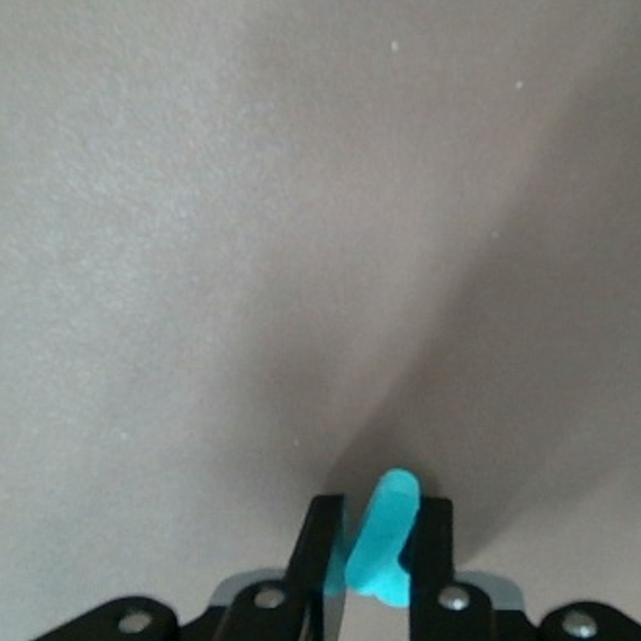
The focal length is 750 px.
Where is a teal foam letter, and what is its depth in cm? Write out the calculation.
Position in the image: (387, 527)
Edges: (374, 596), (389, 471)
Span in the image = sqrt((389 - 374)^2 + (596 - 471)^2) = 126 px
Real span: about 2.4 cm
Distance = focal length * real span / span in the image = 750 * 2.4 / 126 = 14.3 cm
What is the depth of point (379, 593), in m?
0.146
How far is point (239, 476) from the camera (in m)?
0.157
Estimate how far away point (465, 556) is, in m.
0.162
